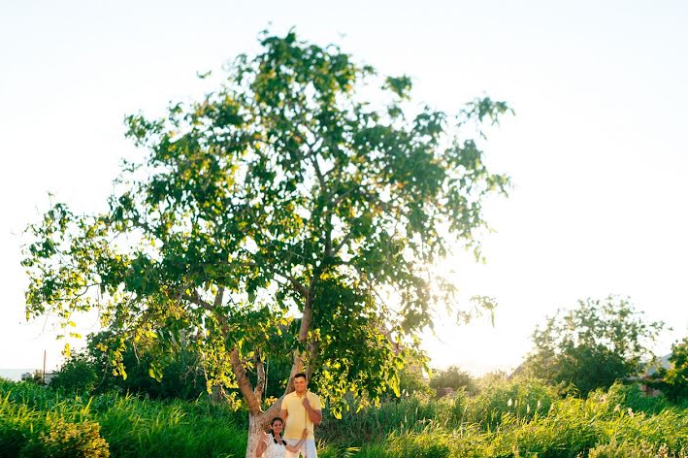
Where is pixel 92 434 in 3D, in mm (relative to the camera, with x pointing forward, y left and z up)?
(13114, 4489, -3668)

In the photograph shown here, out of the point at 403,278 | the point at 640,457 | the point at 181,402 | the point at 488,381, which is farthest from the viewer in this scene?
the point at 488,381

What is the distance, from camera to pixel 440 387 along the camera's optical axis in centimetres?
3339

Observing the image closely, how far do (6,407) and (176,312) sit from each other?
526cm

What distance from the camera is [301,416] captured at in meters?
12.6

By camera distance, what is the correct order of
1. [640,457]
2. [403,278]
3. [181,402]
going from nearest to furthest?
[403,278]
[640,457]
[181,402]

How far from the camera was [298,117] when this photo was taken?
12.0m

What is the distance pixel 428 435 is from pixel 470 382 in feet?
50.6

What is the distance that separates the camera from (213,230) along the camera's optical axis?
41.5ft

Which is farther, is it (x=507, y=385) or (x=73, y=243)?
(x=507, y=385)

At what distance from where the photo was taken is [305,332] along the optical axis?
13.0 meters

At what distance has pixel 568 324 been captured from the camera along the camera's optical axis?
39.9m

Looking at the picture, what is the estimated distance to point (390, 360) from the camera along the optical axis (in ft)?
43.4

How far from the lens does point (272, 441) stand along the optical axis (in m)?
12.4

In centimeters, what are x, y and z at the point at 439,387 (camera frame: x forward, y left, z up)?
(3342, -437, -729)

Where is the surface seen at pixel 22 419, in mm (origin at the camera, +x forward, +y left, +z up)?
(13556, 5916, -3514)

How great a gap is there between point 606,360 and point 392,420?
18.8 m

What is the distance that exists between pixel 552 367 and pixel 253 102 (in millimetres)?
30808

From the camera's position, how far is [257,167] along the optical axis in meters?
12.1

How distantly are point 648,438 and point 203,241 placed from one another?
37.7 feet

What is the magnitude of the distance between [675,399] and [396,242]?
25.6m

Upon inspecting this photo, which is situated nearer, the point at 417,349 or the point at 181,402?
the point at 417,349

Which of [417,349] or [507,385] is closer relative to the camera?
[417,349]
